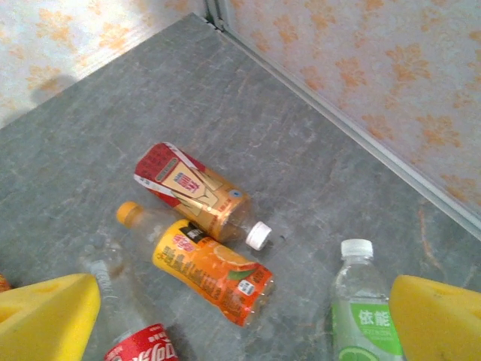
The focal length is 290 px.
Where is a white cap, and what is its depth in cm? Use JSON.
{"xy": [256, 240], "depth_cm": 32.5}
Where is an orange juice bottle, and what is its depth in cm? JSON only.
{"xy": [237, 285], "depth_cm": 28.6}
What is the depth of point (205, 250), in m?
0.312
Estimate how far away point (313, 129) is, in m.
0.431
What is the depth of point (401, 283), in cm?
8.8
